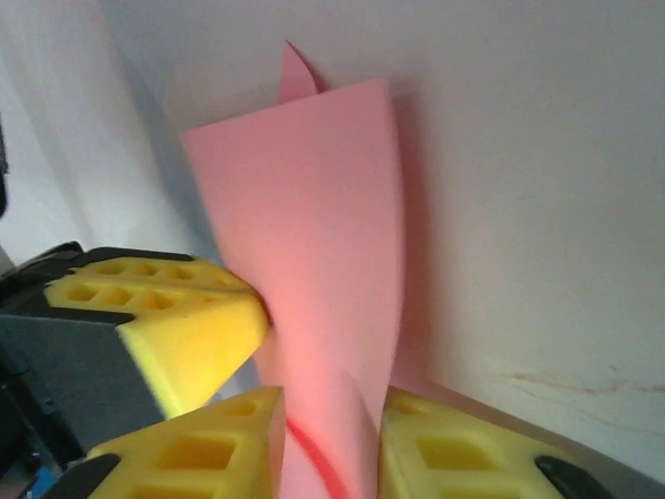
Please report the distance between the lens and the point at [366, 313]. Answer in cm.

around 9.0cm

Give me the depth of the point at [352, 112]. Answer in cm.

around 7.5cm

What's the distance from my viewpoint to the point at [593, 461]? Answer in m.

around 0.069m

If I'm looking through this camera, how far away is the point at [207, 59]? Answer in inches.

around 4.7in

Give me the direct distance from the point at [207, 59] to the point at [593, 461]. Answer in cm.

around 12.3cm

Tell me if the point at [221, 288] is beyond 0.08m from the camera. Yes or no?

yes

